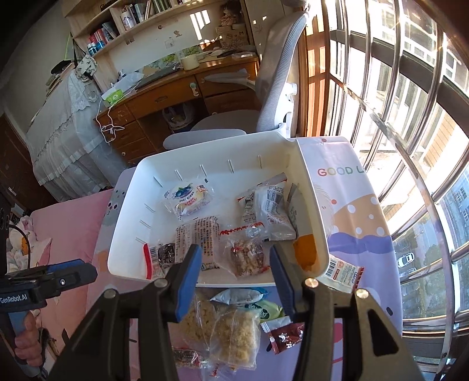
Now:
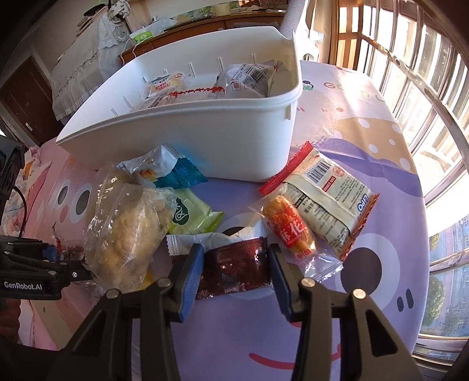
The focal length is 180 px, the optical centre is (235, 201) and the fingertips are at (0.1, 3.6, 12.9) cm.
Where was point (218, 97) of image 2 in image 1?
[261, 233]
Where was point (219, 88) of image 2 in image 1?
[259, 223]
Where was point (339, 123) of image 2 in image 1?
[335, 217]
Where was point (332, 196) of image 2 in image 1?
[338, 281]
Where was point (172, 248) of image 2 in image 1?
[266, 329]
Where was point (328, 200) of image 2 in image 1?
[337, 284]
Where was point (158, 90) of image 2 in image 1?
[187, 206]
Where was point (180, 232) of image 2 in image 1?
[266, 321]
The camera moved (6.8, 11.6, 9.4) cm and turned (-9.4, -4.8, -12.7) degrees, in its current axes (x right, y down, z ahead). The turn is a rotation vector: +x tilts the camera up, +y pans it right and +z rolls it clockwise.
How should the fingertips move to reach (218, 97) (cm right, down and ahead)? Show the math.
In image 1: (261, 233)
Lens distortion: too large to triangulate
Estimated depth ≈ 15.9 cm
Right of the camera ≈ -1.7 cm
Down from the camera ≈ -10.6 cm
From the fingertips = (right, down, depth) - fingertips = (-1.7, -10.6, 15.9) - (0.1, 3.6, 12.9) = (-1.8, -14.2, 3.0) cm
Between the fingers? no
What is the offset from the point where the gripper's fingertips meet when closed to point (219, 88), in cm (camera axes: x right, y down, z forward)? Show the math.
In image 1: (259, 223)
Lens distortion: too large to triangulate
Estimated depth ≈ 15.8 cm
Right of the camera ≈ -1.6 cm
Down from the camera ≈ -11.7 cm
From the fingertips = (right, down, depth) - fingertips = (-1.6, -11.7, 15.8) - (0.1, 3.6, 12.9) = (-1.7, -15.3, 2.9) cm
Between the fingers? no
